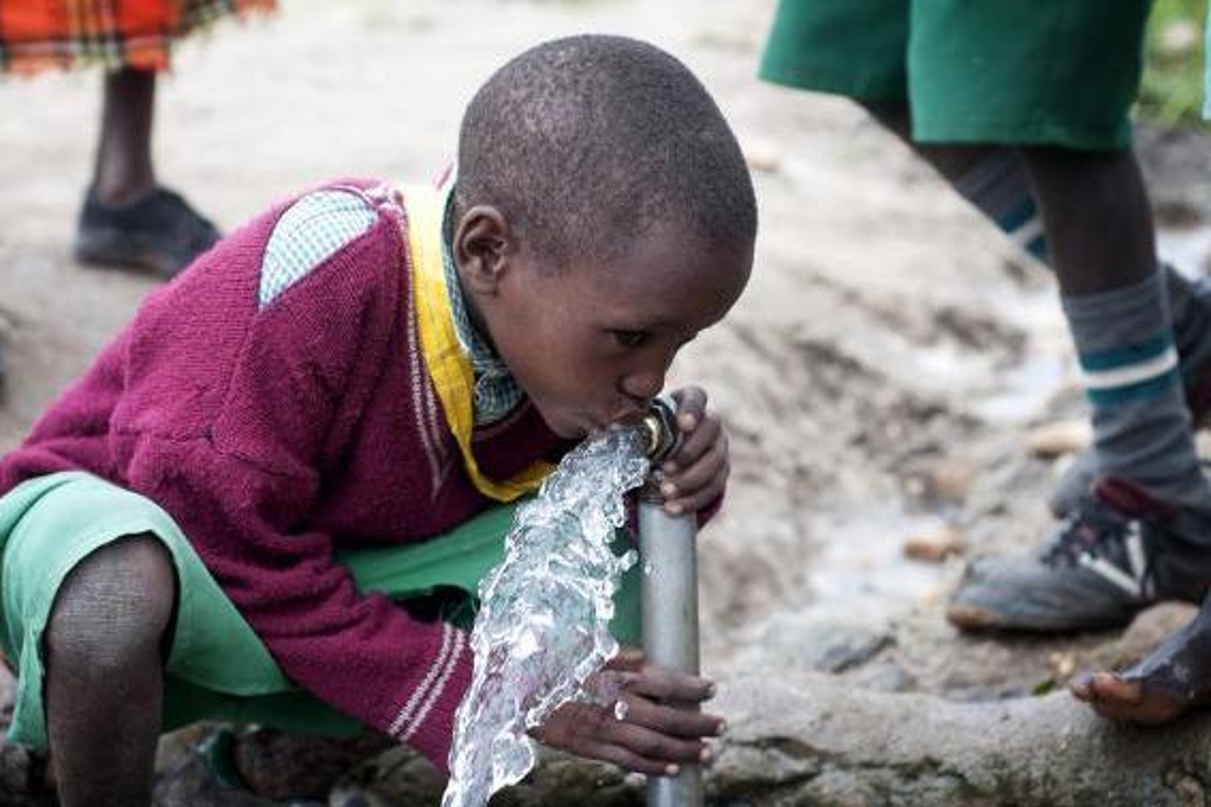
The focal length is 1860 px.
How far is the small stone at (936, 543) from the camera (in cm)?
371.1
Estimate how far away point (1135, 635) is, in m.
2.686
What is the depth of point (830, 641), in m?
3.079
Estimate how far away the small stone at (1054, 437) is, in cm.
384.8
